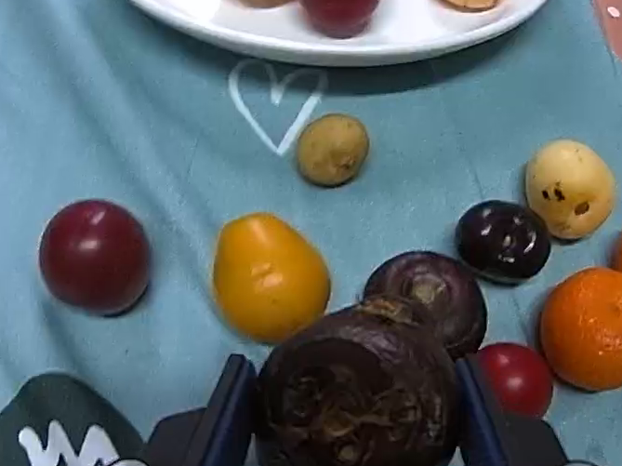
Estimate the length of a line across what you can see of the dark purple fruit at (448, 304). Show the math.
Physical size ≈ 4.1 cm
Edge pixels: (384, 262), (485, 328)
Size in pixels = √((485 - 384)² + (328 - 262)²) = 121 px
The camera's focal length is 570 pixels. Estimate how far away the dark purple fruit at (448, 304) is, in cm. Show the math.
Depth = focal length × physical size / size in pixels = 570 × 4.1 / 121 = 19.3 cm
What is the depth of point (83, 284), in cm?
16.7
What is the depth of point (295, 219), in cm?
21.3
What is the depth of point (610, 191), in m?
0.208
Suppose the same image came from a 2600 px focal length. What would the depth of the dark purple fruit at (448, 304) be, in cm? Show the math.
Depth = focal length × physical size / size in pixels = 2600 × 4.1 / 121 = 88.1 cm
